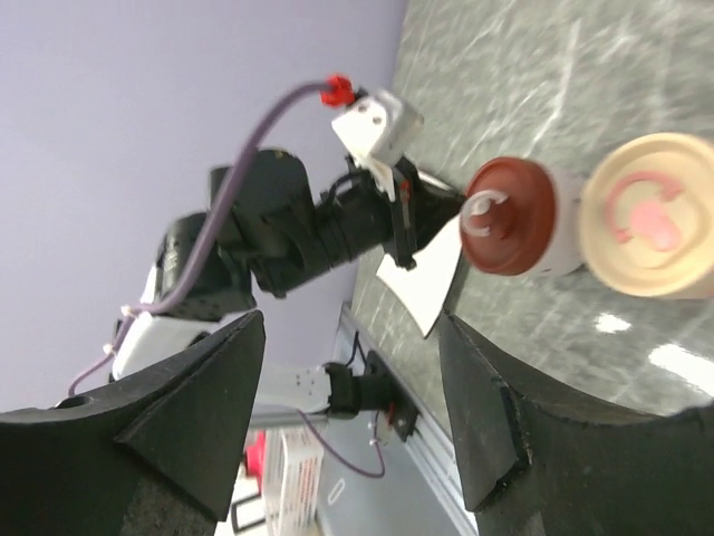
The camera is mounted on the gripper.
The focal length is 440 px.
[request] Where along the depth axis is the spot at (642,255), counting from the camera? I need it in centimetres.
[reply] 31.0
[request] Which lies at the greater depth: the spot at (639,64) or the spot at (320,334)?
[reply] spot at (320,334)
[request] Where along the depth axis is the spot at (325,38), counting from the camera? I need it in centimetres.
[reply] 83.2
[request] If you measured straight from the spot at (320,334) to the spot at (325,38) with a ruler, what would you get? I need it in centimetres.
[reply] 63.6
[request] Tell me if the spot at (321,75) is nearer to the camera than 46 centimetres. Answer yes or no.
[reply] No
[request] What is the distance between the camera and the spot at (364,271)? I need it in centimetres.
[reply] 94.6
